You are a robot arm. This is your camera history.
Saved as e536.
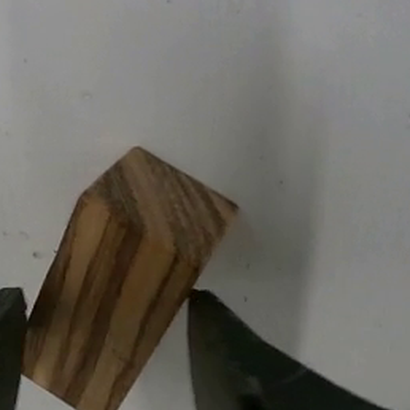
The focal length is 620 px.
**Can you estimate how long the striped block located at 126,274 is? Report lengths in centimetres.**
6.2

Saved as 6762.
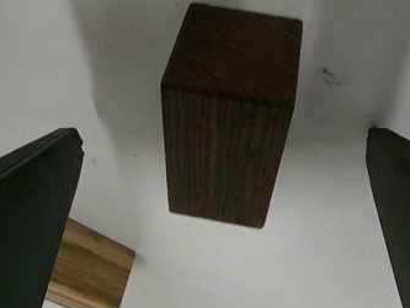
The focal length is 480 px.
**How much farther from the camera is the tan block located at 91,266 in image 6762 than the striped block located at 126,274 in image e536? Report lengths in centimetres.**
10.0

